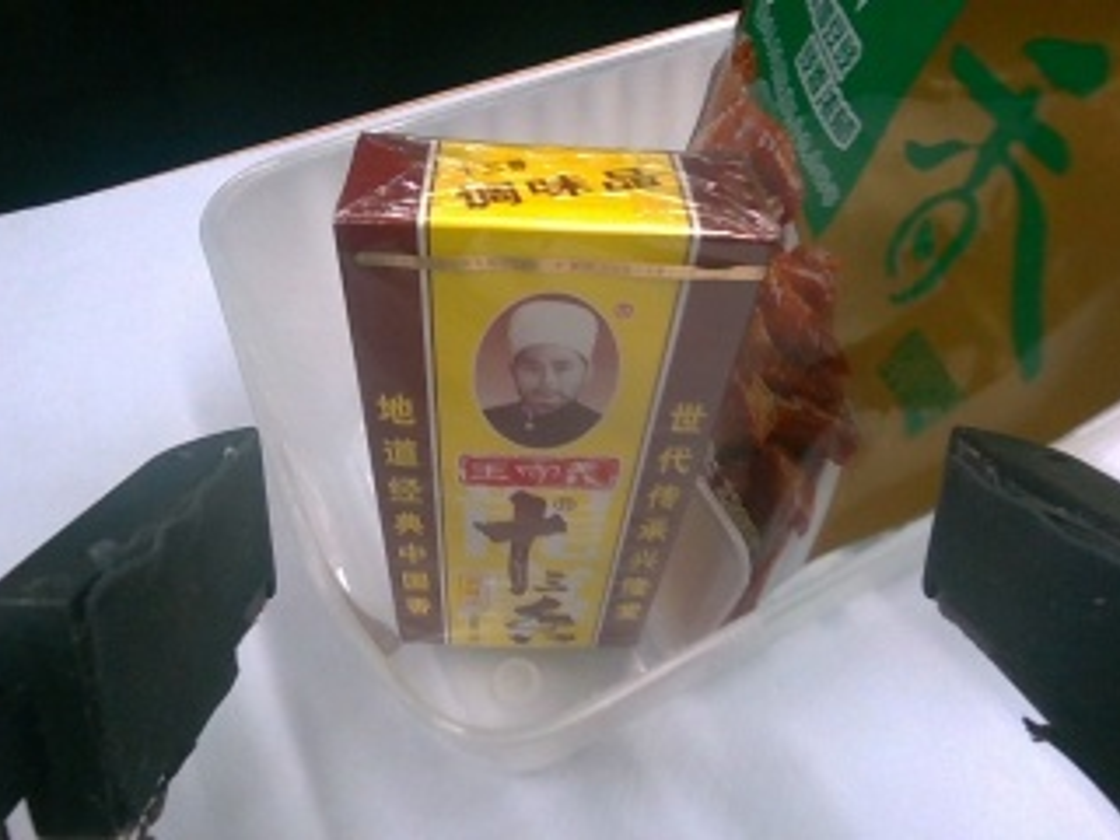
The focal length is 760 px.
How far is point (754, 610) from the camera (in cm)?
15.3
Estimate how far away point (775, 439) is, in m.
0.16
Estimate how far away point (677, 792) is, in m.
0.18
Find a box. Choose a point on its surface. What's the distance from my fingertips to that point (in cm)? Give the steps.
Where the fingertips would meet: pixel (594, 463), depth ≈ 11.2 cm
Box: pixel (554, 267), depth ≈ 10.4 cm
Forward = object depth - fingertip depth = 10.4 - 11.2 = -0.8 cm
Right of the fingertips ≈ -0.6 cm
Down from the fingertips ≈ -2.7 cm
Total distance = √(forward² + right² + down²) = √((-0.8)² + (-0.6)² + (-2.7)²) = 2.9 cm
